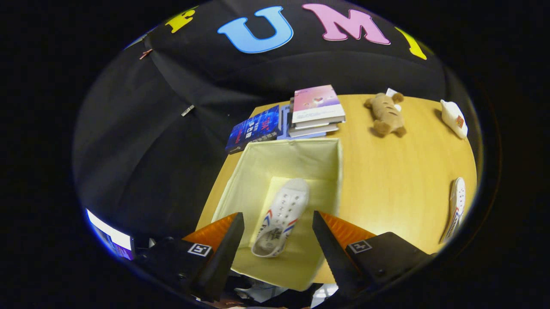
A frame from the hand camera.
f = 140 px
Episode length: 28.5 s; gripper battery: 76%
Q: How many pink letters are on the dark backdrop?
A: One
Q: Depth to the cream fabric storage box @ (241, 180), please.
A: Depth: 29.3 cm.
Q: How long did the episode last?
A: The episode lasted 28.5 seconds.
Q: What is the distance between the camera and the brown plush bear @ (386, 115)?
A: 33.0 cm or so.
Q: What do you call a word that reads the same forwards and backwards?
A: A word that reads the same both ways is called a palindrome.
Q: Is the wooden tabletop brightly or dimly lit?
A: Brightly
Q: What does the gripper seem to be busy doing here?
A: Placing shoes in a bin
